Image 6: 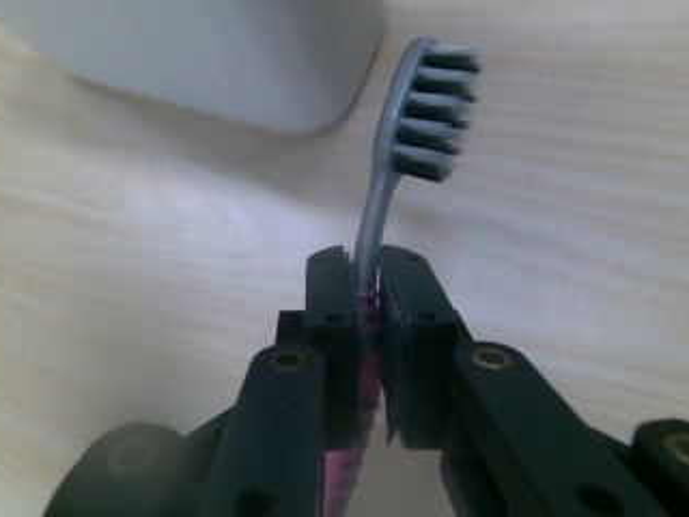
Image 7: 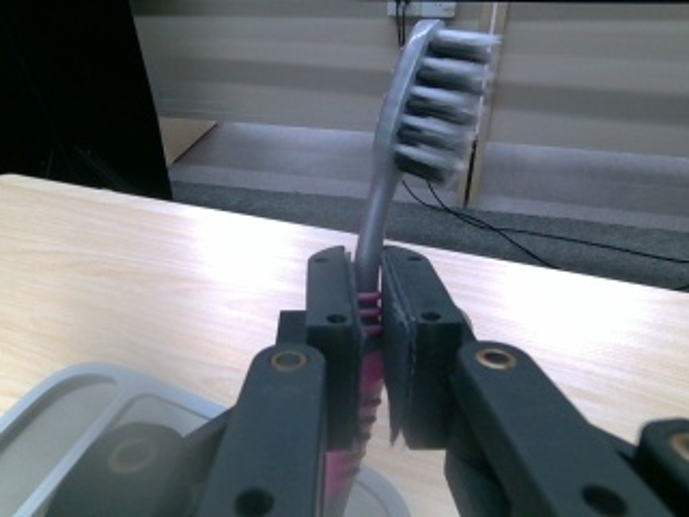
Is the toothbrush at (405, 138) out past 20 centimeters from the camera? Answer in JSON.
{"result": false}

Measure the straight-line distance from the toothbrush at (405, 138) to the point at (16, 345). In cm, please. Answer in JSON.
{"result_cm": 36.9}

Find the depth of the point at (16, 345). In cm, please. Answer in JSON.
{"result_cm": 34.3}

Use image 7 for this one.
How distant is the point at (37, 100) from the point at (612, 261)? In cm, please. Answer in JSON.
{"result_cm": 169.2}

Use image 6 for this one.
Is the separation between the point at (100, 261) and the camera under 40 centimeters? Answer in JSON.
{"result": true}

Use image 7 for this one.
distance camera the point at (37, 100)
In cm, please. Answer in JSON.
{"result_cm": 125.6}

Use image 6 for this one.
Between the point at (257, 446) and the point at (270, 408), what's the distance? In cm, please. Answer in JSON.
{"result_cm": 0.7}

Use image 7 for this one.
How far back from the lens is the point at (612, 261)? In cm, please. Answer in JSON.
{"result_cm": 137.9}

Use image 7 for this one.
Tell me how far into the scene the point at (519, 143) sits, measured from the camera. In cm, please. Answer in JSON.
{"result_cm": 140.5}

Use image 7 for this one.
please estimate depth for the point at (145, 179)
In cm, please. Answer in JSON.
{"result_cm": 150.6}

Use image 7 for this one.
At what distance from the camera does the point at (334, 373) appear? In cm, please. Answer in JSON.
{"result_cm": 8.1}

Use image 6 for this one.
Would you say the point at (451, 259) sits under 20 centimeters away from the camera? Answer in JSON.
{"result": true}

